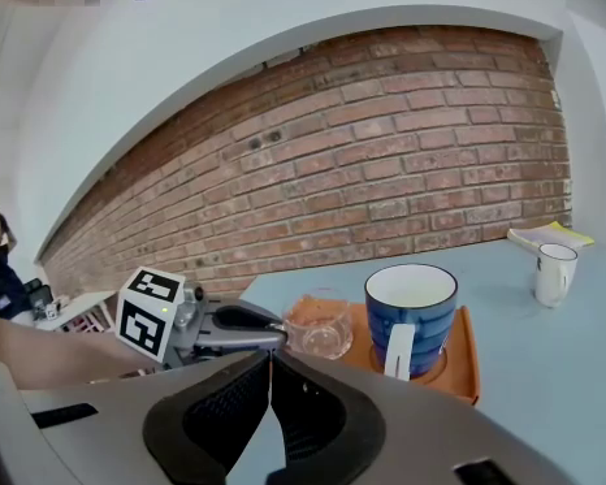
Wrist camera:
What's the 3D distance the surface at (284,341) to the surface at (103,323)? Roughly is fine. That's roughly 163 centimeters.
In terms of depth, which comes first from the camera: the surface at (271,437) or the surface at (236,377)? It's the surface at (236,377).
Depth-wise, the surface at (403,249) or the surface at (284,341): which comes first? It looks like the surface at (284,341) is nearer.
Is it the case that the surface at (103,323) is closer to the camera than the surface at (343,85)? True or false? false
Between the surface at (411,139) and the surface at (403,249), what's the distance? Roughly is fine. Best guess: 32 centimeters.
